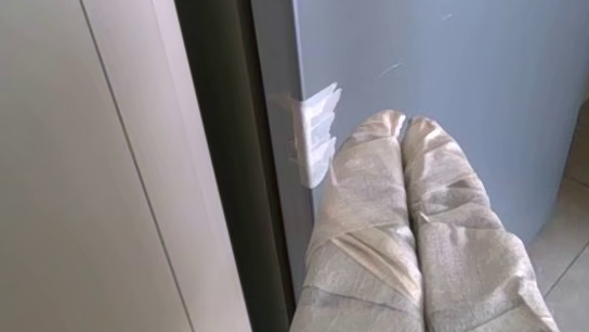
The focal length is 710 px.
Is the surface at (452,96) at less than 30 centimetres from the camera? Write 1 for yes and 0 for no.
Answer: 0
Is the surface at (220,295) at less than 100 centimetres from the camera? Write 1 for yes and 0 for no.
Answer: 1
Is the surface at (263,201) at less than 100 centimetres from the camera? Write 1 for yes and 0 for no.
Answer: 1
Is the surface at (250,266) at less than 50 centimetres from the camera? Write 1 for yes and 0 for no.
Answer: 0
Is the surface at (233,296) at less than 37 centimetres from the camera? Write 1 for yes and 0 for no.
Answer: 0
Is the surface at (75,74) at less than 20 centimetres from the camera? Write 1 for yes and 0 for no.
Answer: 0
